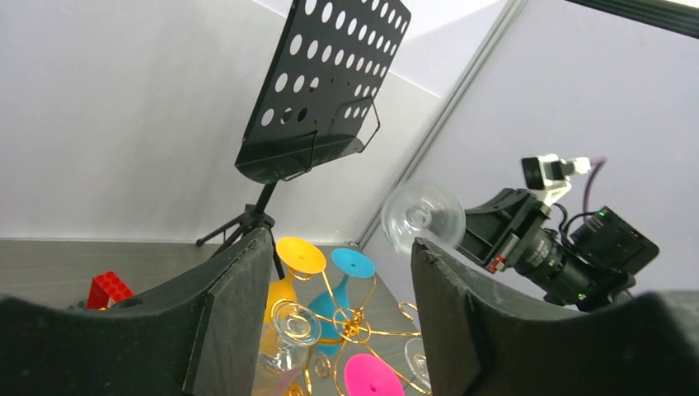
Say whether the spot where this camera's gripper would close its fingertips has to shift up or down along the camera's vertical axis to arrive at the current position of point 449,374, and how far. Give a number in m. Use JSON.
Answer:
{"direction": "down", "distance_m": 0.026}

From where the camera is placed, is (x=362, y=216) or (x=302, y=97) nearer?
(x=302, y=97)

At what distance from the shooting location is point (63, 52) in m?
0.570

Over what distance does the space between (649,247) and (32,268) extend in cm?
95.4

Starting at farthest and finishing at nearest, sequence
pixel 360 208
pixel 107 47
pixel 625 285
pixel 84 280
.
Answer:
pixel 360 208
pixel 84 280
pixel 107 47
pixel 625 285

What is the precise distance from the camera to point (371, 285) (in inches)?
44.22

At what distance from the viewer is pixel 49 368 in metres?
0.041

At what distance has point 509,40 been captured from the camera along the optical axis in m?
0.973

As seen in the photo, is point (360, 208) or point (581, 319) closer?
point (581, 319)

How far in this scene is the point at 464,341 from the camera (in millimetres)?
80

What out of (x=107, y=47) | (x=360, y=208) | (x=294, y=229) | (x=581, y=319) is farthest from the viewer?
(x=360, y=208)

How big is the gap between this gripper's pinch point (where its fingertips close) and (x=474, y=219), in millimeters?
296

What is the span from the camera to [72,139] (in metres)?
0.650

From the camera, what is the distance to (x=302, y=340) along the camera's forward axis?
386 mm

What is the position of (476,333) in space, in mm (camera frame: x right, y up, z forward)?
(26, -28, 73)

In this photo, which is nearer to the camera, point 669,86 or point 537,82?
point 669,86

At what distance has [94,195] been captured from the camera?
731mm

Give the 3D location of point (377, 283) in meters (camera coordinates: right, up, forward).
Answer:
(0.092, -0.273, 1.153)

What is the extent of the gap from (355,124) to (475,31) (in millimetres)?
529

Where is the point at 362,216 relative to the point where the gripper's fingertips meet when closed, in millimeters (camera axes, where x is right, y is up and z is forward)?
(47, -43, 1085)

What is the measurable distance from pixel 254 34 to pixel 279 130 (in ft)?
1.179

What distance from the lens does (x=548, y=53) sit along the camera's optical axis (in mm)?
890

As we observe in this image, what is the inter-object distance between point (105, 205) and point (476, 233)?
0.755 meters

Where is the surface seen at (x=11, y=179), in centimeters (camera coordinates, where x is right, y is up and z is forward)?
(-61.2, 3.5, 64.0)

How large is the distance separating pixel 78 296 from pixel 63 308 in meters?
0.032

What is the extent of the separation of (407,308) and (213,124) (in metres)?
0.775

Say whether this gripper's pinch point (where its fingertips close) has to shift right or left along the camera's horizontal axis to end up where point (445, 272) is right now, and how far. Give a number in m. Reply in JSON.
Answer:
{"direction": "right", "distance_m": 0.030}
